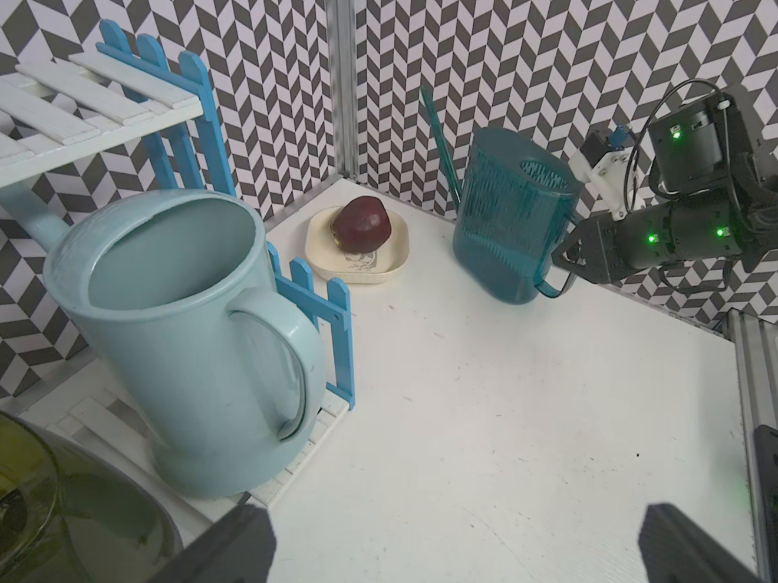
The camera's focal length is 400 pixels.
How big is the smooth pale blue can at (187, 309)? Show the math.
True span ≈ 21.6 cm
Opposite edges: (121, 199), (282, 468)
Apparent span = √((282 − 121)² + (468 − 199)²) = 313 px
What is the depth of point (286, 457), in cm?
31.9
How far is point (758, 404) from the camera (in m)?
0.48
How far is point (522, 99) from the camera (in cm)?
58.1
